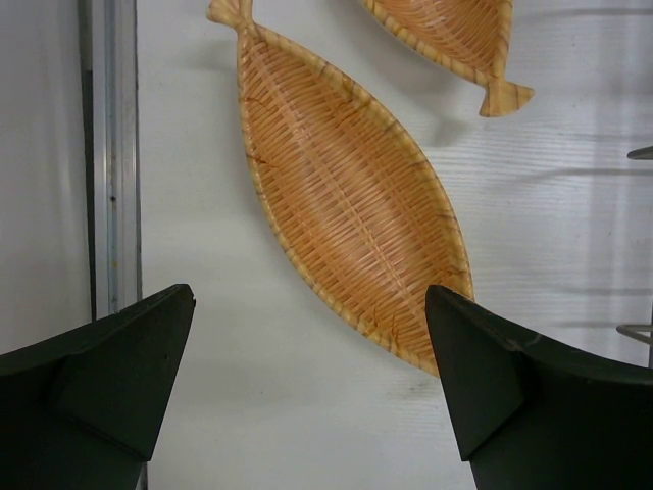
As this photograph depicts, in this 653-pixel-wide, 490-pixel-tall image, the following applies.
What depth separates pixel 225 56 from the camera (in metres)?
0.28

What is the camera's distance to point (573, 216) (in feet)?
0.93

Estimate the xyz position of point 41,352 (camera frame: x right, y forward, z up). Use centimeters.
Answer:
(-6.0, 8.2, -2.1)

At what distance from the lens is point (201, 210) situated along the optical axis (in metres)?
0.28

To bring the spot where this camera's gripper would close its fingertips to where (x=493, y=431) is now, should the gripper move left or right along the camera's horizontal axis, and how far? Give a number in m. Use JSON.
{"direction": "right", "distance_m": 0.044}

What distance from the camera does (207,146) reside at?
0.922 ft

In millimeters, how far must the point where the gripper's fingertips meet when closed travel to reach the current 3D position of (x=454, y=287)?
137

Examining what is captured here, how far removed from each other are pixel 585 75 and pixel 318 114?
0.19 meters

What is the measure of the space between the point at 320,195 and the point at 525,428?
21.4 cm

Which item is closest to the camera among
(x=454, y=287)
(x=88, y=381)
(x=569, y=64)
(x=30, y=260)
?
(x=88, y=381)

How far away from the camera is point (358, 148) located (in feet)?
0.88

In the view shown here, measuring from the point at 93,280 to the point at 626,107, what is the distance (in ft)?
1.42

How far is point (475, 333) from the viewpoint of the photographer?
10.0cm

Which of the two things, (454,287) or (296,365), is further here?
(296,365)

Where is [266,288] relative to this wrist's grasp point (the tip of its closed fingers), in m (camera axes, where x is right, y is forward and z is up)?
(-0.039, 0.138, -0.011)

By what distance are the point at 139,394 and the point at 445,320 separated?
0.298ft

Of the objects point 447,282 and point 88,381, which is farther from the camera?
point 447,282

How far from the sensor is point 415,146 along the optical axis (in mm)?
248

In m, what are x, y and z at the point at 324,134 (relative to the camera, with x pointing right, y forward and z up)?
(-0.002, 0.269, 0.079)

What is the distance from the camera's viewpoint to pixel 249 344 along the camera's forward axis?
0.29 m

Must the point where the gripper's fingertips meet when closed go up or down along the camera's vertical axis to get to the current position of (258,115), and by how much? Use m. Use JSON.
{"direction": "up", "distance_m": 0.100}

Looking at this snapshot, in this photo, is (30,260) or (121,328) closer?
(121,328)

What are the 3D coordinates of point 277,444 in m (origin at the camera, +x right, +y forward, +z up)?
(-0.038, 0.295, -0.144)

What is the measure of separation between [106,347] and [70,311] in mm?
298

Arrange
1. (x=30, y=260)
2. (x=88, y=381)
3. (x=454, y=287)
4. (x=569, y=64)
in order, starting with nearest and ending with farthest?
(x=88, y=381) → (x=454, y=287) → (x=569, y=64) → (x=30, y=260)

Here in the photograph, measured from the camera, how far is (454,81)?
10.89 inches

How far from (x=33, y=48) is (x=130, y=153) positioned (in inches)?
4.83
